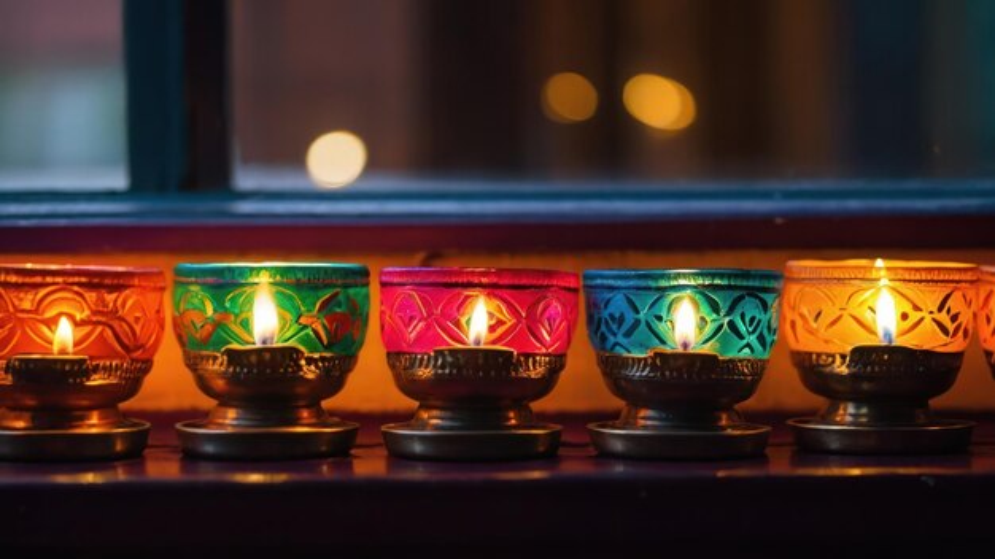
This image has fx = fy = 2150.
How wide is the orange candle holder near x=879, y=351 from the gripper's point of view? 73 millimeters
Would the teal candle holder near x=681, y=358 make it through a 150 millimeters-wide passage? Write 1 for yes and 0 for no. 1
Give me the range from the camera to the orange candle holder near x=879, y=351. 810 millimeters
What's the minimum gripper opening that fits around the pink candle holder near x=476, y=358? 73 millimeters
